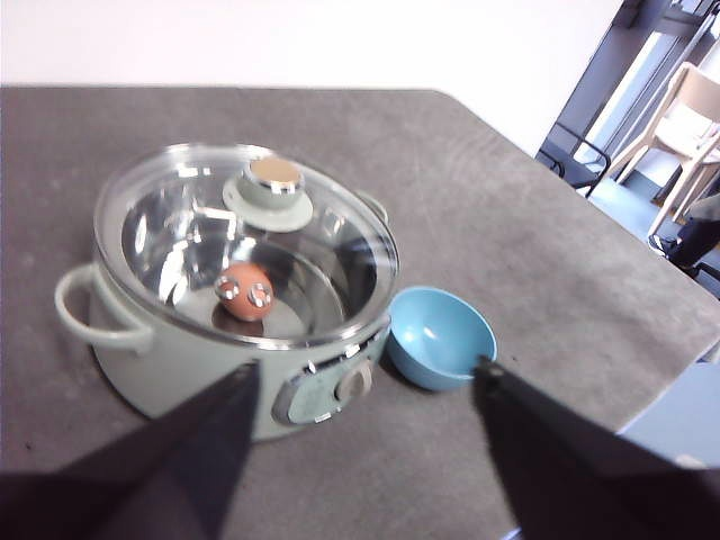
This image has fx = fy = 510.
Question for the scene: gripper goes 20 inches ahead in its facing direction — is the egg at x=244, y=291 still beyond it? Yes or no?
Answer:
No.
How much left-right adjustment before the fingers are lined up with the egg at x=244, y=291 (inches)?
Answer:
4.2 inches left.
